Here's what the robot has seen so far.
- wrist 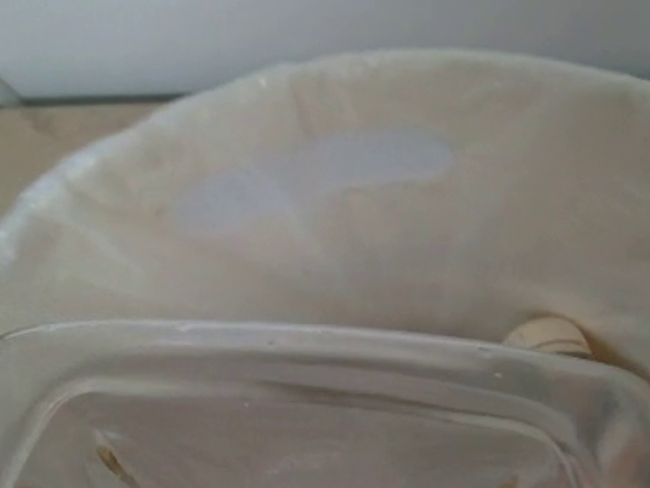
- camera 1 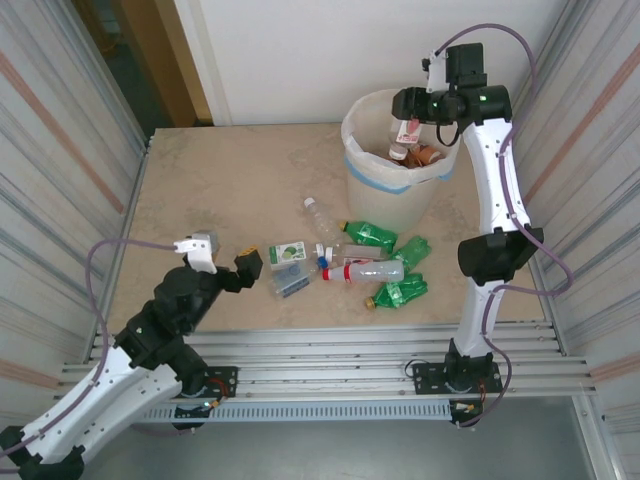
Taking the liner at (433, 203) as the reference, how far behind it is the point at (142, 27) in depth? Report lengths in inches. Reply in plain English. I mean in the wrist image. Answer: The point at (142, 27) is farther by 12.8 inches.
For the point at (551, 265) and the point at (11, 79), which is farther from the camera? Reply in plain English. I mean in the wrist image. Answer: The point at (11, 79), it's more distant.
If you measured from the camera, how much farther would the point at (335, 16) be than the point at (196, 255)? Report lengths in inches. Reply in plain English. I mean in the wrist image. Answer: The gap is 10.5 inches.
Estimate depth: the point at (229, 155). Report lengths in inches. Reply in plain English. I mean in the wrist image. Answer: 7.7 inches from the camera.
